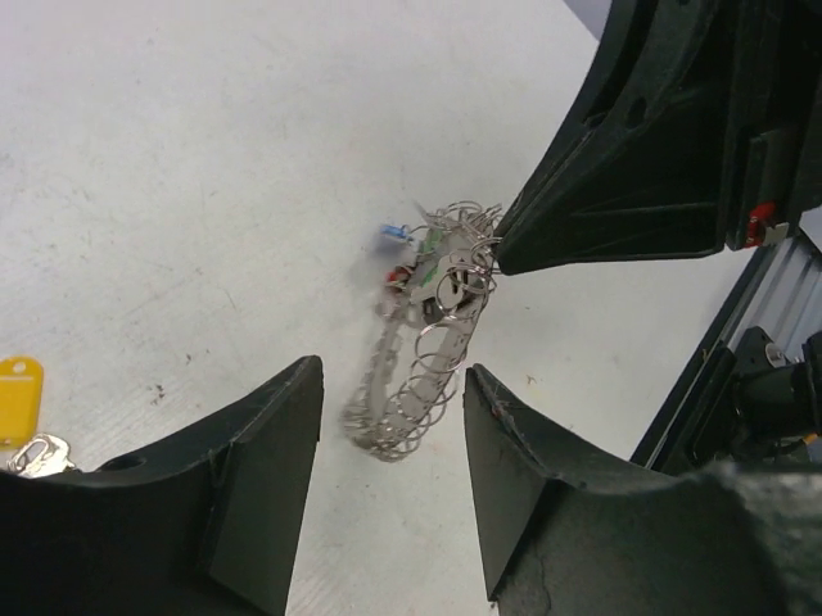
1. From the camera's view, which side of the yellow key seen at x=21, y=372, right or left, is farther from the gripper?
left
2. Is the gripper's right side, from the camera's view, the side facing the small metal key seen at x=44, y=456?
no
